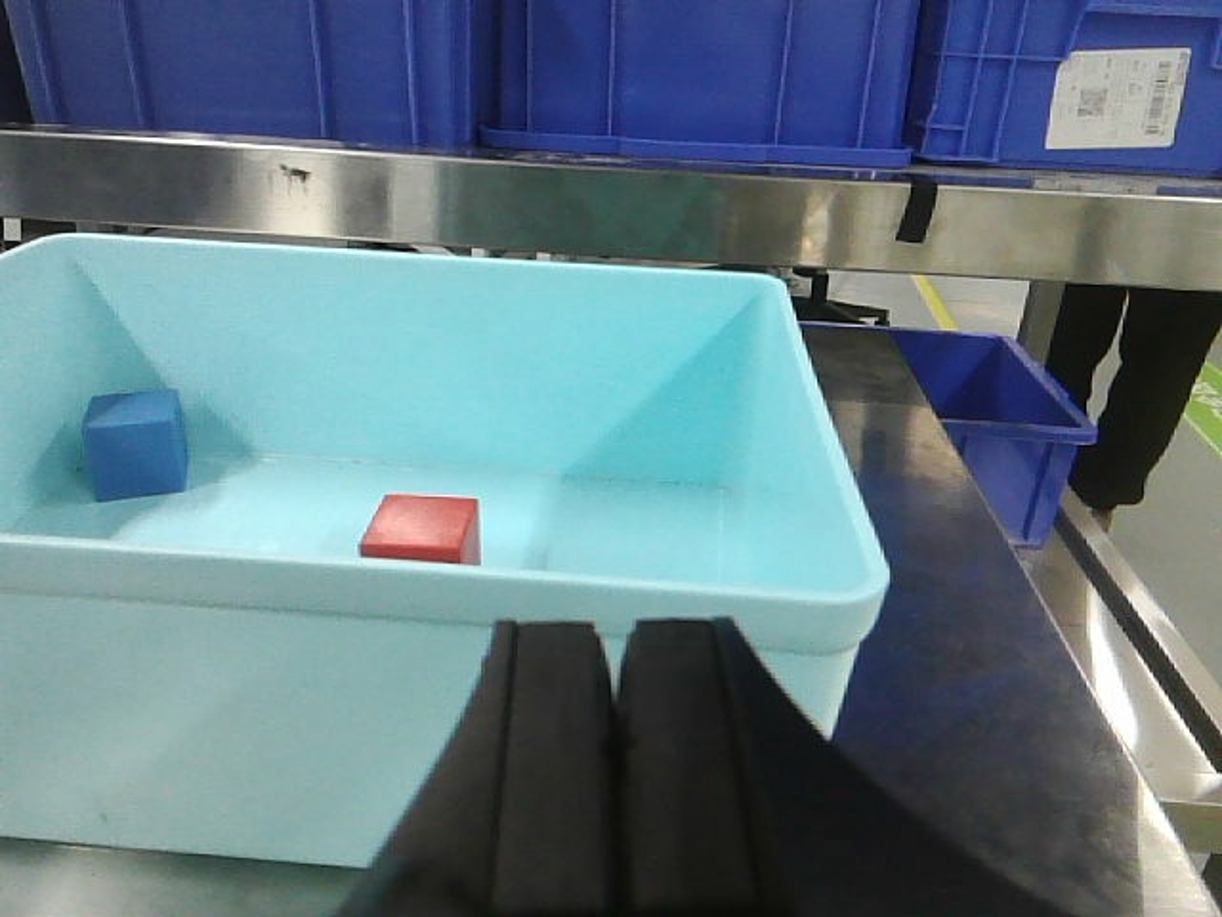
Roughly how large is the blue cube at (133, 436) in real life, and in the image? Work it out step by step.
True size ~ 4.6 cm
Edges: (128, 391), (140, 496)
Size in the image = sqrt((140 - 128)**2 + (496 - 391)**2) = 106 px
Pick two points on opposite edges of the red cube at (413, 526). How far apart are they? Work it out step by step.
True size ~ 3.6 cm
Edges: (368, 524), (479, 531)
Size in the image = sqrt((479 - 368)**2 + (531 - 524)**2) = 111 px
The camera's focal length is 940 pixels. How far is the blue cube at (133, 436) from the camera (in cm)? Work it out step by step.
Distance from the camera = focal length * true size / size in the image = 940 * 4.6 / 106 = 40.8 cm
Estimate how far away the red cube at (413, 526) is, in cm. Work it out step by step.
Distance from the camera = focal length * true size / size in the image = 940 * 3.6 / 111 = 30.5 cm
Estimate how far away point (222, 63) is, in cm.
66.7
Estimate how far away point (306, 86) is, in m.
0.67
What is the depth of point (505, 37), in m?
0.74
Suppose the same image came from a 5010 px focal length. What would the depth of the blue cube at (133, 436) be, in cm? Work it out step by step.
Distance from the camera = focal length * true size / size in the image = 5010 * 4.6 / 106 = 217.4 cm
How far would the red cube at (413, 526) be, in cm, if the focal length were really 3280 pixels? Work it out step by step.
Distance from the camera = focal length * true size / size in the image = 3280 * 3.6 / 111 = 106.4 cm
